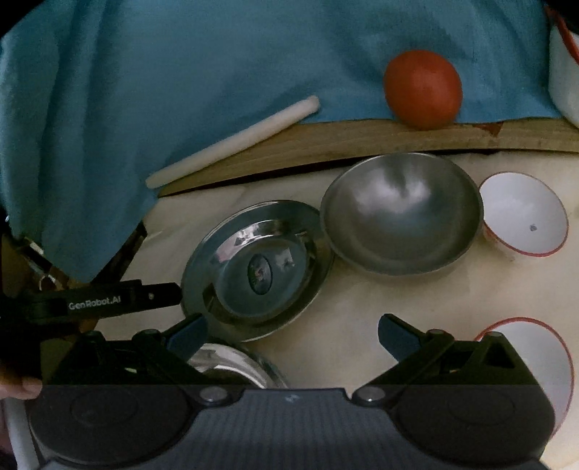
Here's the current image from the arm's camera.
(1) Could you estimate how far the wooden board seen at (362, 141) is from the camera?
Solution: 0.221 m
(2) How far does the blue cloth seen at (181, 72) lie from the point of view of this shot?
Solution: 0.224 m
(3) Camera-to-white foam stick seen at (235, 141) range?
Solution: 0.273 m
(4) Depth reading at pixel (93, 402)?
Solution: 0.040 m
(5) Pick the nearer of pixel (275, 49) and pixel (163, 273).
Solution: Pixel (275, 49)
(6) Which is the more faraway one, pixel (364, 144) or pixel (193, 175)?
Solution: Pixel (193, 175)
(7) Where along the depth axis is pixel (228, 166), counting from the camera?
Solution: 0.280 m
